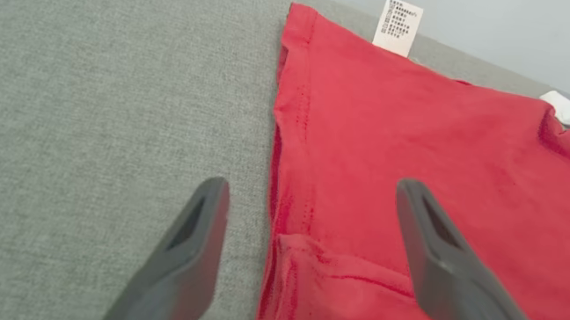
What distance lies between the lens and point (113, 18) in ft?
0.689

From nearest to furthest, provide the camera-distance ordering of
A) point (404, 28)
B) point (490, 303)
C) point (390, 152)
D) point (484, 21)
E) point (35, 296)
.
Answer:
point (490, 303)
point (35, 296)
point (390, 152)
point (404, 28)
point (484, 21)

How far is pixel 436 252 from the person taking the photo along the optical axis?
8.2 centimetres

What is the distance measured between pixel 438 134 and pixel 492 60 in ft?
1.303

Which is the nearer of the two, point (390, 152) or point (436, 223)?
point (436, 223)

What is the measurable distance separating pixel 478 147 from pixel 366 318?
0.498 feet

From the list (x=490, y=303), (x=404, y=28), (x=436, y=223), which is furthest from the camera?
(x=404, y=28)

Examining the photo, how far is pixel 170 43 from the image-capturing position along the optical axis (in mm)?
212

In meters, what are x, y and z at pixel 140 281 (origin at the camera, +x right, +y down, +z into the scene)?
(-0.026, 0.022, 0.076)

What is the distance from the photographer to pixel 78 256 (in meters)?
0.131

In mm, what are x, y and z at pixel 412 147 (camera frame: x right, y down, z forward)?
(71, -7, 233)

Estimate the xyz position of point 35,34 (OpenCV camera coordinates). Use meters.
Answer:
(-0.107, -0.054, 0.185)

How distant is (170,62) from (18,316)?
12.6 cm

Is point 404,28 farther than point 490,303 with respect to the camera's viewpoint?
Yes

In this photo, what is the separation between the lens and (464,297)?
0.243 ft

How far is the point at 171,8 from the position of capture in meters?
0.235

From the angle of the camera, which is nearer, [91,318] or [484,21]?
[91,318]

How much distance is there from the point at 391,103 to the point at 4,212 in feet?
0.657

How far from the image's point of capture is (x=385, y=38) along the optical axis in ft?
0.908

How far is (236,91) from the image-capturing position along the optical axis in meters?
0.205

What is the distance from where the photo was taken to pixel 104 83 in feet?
0.589

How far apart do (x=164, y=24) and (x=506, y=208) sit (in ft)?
0.676
